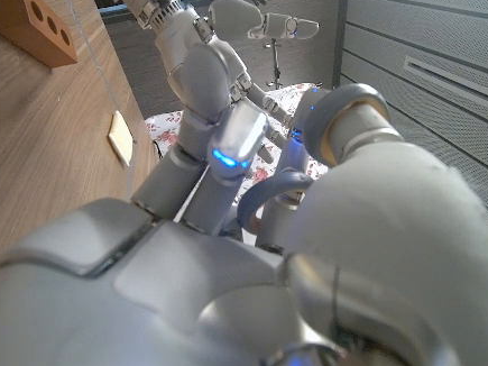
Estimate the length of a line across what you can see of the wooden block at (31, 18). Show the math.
True size ≈ 6.3 cm
Edge pixels: (11, 40), (45, 5)
Apparent size = √((45 − 11)² + (40 − 5)²) = 49 px
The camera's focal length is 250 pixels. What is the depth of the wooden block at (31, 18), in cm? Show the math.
Distance from the camera = focal length × true size / apparent size = 250 × 6.3 / 49 = 32.1 cm
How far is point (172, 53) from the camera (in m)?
0.300
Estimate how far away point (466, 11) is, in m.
1.210
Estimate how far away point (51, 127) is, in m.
0.343
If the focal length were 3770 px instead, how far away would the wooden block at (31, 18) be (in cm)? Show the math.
Distance from the camera = focal length × true size / apparent size = 3770 × 6.3 / 49 = 484.7 cm
